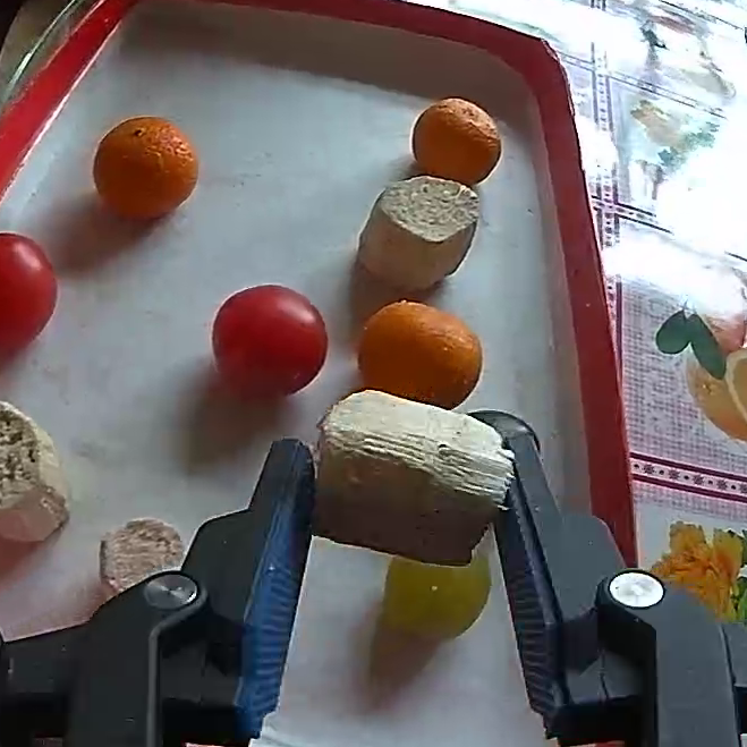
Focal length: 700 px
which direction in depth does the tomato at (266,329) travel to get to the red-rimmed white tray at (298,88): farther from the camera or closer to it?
Farther.
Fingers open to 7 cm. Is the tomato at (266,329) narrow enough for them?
Yes.
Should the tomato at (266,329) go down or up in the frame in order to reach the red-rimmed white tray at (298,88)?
Up.
